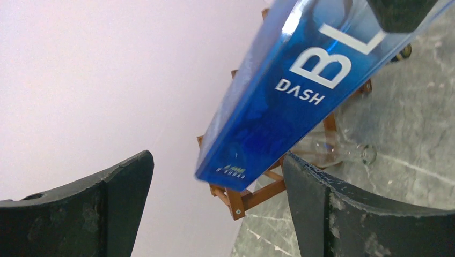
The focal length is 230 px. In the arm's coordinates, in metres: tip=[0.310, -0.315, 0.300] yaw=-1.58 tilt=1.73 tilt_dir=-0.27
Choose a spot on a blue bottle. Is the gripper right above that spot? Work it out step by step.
Blue bottle: at (326, 42)
Where the gripper would land: below the picture
Error right in the picture ≈ 0.090 m
Error up in the picture ≈ 0.004 m
Picture right, in the arm's axes = (cos(yaw), sin(yaw)) = (cos(-1.58), sin(-1.58)) = (-0.009, -1.000)
Picture up, in the arm's axes = (-sin(yaw), cos(yaw)) = (1.000, -0.009)
Move = error right × picture right + error up × picture up = 0.090 × (-0.009, -1.000) + 0.004 × (1.000, -0.009) = (0.003, -0.090) m
Target = tip + move = (0.310, -0.315) + (0.003, -0.090) = (0.313, -0.405) m
Distance to move = √(0.003² + (-0.090)²) = 0.090 m
Lined up (within 0.02 m)? 0.090 ≥ 0.02, so no
